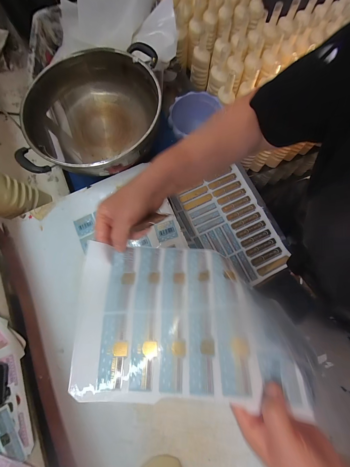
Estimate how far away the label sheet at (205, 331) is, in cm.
27.2
